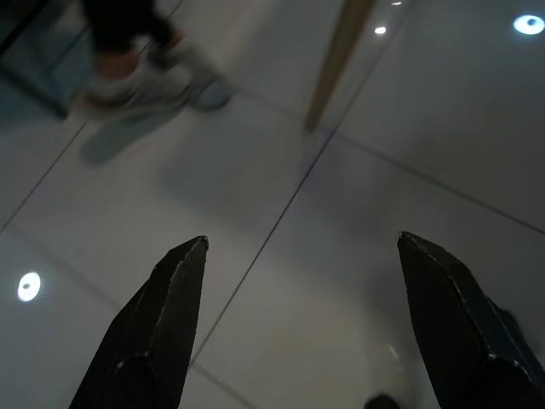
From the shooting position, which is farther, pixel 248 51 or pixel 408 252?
pixel 248 51

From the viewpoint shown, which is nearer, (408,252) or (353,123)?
(408,252)

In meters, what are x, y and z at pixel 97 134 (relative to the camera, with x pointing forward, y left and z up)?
(0.900, 0.476, 0.193)

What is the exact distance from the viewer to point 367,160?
2.664 ft

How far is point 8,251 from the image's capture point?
821 mm

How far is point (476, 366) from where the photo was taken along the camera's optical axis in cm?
6.9

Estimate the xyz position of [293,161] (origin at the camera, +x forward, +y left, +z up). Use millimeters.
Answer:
(816, -37, 107)

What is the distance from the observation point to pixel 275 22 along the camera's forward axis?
3.065ft

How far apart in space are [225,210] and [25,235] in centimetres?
49.9

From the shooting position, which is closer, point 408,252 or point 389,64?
point 408,252

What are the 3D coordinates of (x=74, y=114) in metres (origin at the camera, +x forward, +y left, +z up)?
(0.923, 0.553, 0.252)

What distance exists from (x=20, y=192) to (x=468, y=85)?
44.92 inches

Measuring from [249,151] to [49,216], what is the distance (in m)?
0.519

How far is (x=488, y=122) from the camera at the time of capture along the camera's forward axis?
80.0 cm

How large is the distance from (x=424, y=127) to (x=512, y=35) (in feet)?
1.060

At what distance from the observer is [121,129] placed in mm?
897

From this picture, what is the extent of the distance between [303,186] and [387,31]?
47.3 centimetres

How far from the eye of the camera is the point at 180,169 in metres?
0.846

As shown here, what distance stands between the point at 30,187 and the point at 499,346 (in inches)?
41.41

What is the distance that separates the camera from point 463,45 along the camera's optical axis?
84.8 cm

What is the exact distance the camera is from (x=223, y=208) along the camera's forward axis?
0.804 metres
